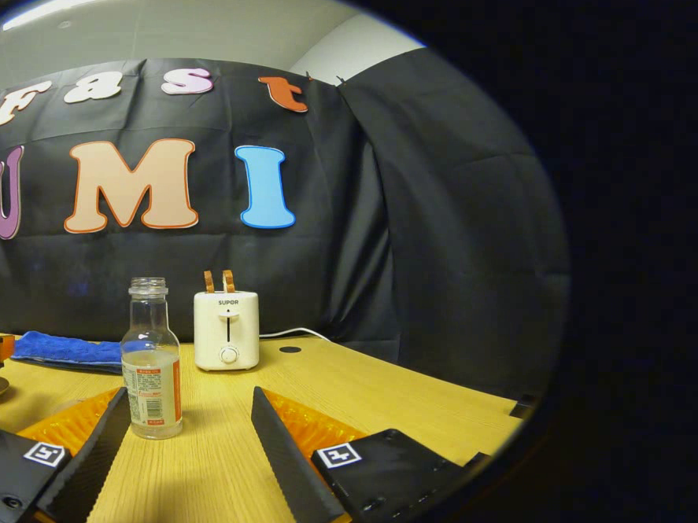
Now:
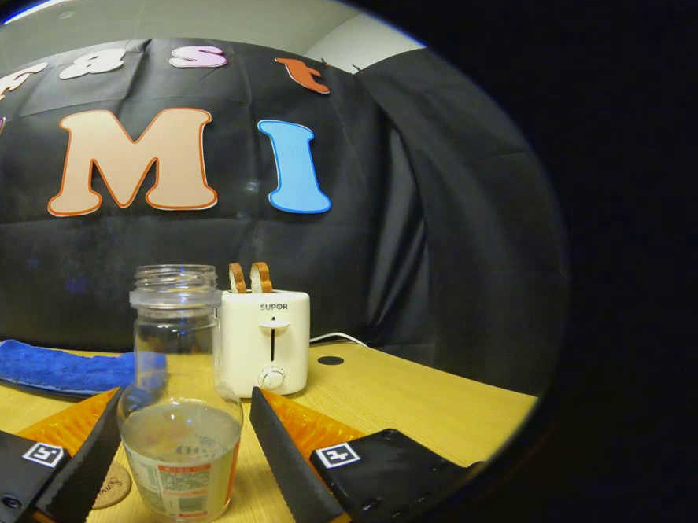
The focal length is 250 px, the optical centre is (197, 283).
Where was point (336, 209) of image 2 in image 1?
[299, 223]
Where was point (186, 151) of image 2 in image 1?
[173, 179]
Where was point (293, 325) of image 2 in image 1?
[242, 315]
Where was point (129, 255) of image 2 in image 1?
[129, 265]
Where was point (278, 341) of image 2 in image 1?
[232, 327]
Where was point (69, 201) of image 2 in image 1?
[81, 221]
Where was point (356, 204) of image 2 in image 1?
[319, 218]
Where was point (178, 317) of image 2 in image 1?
[146, 299]
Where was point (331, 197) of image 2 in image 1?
[296, 213]
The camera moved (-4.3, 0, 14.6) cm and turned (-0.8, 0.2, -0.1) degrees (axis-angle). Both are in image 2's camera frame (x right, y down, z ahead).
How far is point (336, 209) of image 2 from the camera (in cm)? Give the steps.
Same point in image 1: (299, 223)
Lens distortion: too large to triangulate
Estimated depth ≈ 53.4 cm
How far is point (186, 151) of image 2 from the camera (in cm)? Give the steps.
Same point in image 1: (173, 179)
Lens distortion: too large to triangulate
Estimated depth ≈ 50.8 cm
